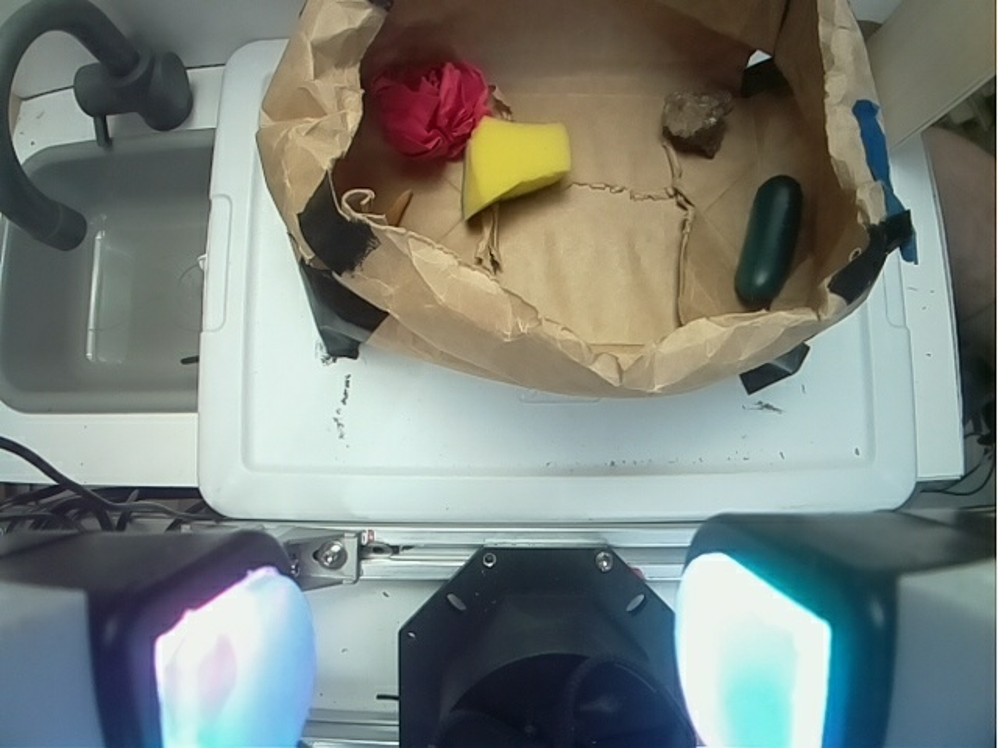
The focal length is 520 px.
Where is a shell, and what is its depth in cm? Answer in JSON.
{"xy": [401, 201], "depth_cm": 29.0}
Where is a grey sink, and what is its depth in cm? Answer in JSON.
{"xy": [109, 312], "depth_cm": 32.2}
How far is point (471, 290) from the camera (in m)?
0.167
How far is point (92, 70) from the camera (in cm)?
27.9
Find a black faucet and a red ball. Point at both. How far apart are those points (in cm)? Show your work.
Black faucet: at (156, 92), depth ≈ 29.4 cm
Red ball: at (432, 106), depth ≈ 25.6 cm
Gap in the image plane ≈ 17.6 cm
Depth gap = 29.4 - 25.6 = 3.8 cm
Total distance = √(gap in the image plane² + depth gap²) = √(17.6² + 3.8²) = 18.0 cm
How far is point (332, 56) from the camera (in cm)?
20.0
